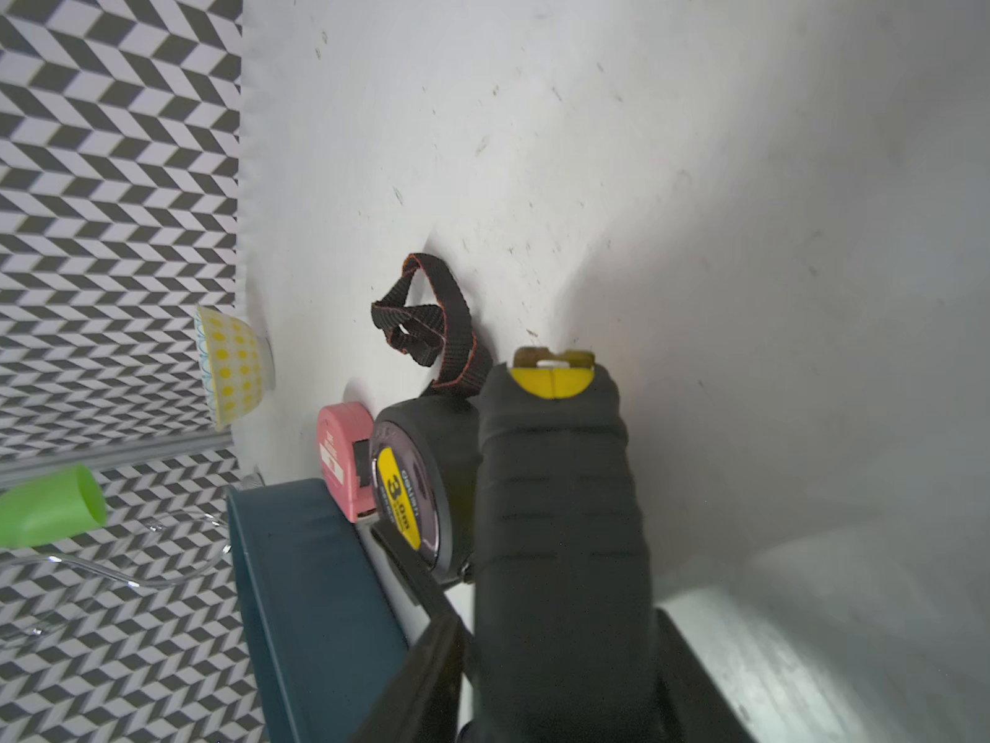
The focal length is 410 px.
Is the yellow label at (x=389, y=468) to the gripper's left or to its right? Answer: Left for the yellow label at (x=389, y=468).
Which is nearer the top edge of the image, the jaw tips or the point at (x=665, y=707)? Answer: The jaw tips are nearer the top of the image than the point at (x=665, y=707).
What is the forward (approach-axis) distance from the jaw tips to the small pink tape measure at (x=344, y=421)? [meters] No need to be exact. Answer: Close to 0.13 m.
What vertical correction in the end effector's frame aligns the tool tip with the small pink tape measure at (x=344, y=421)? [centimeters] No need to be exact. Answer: Move 3 cm down.
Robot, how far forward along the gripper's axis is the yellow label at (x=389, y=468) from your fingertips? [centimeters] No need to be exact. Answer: Something like 5 cm.
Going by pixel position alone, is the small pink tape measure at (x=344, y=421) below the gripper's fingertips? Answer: No.
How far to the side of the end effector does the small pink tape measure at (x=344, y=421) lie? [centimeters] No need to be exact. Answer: 10 cm to the left or so.
